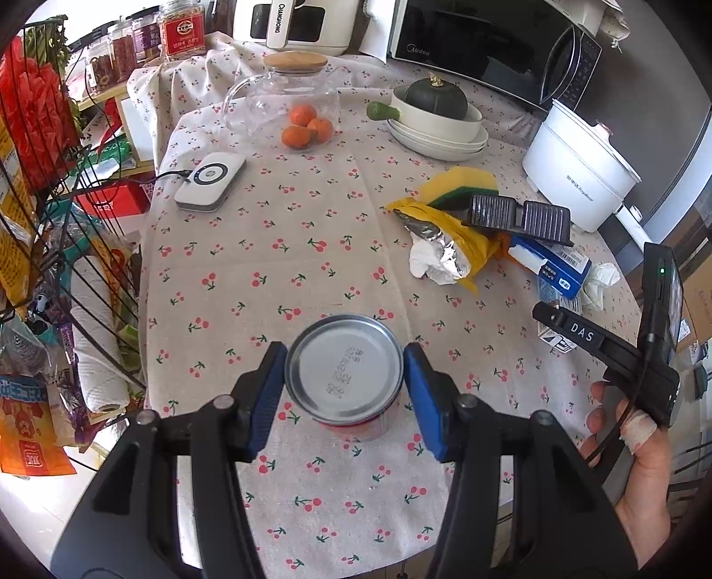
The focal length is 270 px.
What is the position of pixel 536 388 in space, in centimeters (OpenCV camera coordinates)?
(19.0, 10.6, 20.6)

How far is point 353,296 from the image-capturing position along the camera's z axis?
9.17 inches

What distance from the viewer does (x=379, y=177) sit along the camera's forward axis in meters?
0.327

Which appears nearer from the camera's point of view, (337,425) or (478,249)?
(337,425)

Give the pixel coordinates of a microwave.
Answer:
(489, 40)

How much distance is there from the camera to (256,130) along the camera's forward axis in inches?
12.29

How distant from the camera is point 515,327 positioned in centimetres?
24.1

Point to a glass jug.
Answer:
(285, 98)

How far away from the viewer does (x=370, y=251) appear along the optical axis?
0.856ft

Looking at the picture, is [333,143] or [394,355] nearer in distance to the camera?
[394,355]

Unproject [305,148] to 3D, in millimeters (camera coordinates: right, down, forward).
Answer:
(-52, -177, 335)

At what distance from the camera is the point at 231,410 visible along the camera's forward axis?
0.070 metres

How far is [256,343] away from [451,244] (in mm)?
179

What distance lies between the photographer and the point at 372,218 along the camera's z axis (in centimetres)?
28.3

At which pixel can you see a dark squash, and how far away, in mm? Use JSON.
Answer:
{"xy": [436, 100], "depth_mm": 319}

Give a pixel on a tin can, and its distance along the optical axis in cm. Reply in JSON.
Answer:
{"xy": [345, 369], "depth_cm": 10.6}

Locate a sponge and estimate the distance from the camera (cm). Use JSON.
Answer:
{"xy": [463, 185], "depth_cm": 24.0}

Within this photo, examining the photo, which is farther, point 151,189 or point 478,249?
point 151,189

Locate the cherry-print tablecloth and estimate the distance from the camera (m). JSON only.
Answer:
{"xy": [276, 249], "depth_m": 0.246}

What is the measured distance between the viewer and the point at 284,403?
0.583ft

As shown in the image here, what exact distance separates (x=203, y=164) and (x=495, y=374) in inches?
15.35

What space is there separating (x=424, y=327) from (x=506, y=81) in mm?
500

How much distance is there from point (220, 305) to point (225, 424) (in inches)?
6.28
